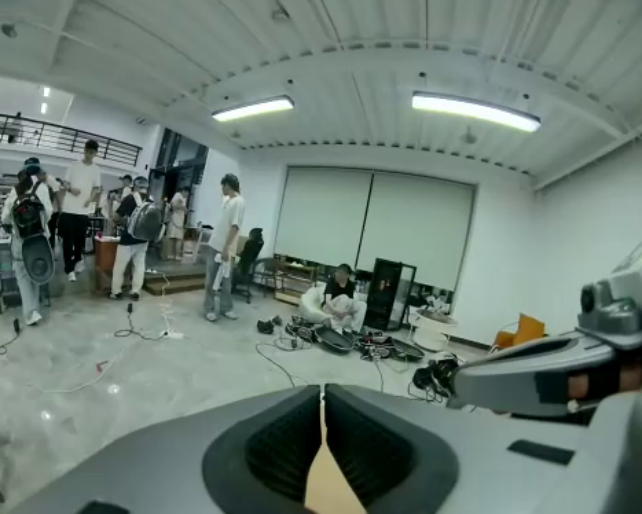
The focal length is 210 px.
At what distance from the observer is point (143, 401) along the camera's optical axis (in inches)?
31.29

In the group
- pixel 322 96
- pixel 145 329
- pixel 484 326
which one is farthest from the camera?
pixel 484 326

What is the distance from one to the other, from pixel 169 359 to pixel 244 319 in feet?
3.585

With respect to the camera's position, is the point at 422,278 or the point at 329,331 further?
the point at 422,278

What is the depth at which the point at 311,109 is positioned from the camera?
2.482m

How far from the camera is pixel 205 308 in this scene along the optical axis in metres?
2.146

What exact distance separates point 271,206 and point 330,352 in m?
2.944

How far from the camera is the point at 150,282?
97.80 inches

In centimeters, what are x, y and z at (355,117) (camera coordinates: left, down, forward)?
(-44.2, -185.3, 252.8)

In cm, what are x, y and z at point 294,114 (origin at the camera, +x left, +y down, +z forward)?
(35.5, -198.6, 265.7)

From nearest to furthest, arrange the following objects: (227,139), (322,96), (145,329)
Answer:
(145,329) < (322,96) < (227,139)

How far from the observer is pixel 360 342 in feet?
6.755

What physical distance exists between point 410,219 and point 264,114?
2701 mm

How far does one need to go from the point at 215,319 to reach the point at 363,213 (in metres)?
2.753

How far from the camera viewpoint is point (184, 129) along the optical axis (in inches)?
109.38

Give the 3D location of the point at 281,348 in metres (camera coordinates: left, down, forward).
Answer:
(0.385, 0.864, 1.827)

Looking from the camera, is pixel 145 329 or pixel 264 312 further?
pixel 264 312

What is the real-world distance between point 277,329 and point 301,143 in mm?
3168

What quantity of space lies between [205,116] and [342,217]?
276.6 centimetres

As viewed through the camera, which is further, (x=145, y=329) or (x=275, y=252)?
(x=275, y=252)

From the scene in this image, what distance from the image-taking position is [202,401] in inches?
37.87

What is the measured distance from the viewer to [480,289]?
2.683m

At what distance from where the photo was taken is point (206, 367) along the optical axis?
1296 millimetres
